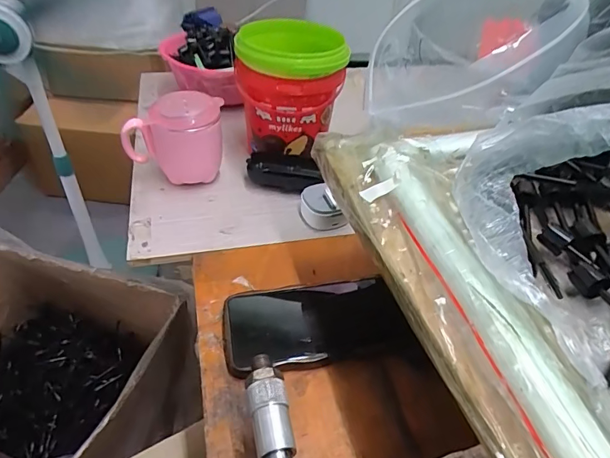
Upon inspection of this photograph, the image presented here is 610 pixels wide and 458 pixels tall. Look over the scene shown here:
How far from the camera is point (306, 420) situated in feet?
1.025

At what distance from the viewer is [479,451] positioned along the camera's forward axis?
0.841 feet

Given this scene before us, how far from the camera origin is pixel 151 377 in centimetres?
73.1

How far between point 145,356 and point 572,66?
63.8 centimetres

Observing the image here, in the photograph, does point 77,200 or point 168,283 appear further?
point 77,200

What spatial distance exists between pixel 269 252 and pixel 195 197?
134mm

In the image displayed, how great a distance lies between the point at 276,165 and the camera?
1.805 ft

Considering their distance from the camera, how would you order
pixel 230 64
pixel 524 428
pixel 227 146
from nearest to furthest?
pixel 524 428
pixel 227 146
pixel 230 64

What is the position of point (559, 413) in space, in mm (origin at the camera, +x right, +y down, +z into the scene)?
(99, 71, 165)

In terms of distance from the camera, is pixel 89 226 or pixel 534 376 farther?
pixel 89 226

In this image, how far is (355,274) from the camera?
0.422 m

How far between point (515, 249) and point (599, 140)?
70 millimetres

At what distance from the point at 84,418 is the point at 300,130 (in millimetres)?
712

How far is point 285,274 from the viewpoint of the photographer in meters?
0.428

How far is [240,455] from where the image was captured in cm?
29.2

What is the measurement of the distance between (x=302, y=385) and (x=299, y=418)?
0.084 ft

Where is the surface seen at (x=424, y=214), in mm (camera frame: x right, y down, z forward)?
(73, -9, 262)

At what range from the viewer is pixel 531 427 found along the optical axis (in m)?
0.168

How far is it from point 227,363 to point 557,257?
0.247 metres

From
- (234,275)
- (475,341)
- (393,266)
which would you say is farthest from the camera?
(234,275)

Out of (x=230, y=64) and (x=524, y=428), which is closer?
(x=524, y=428)

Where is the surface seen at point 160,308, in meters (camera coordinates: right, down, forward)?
(-0.290, 0.159, 0.851)

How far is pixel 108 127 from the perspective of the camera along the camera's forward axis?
4.829 ft
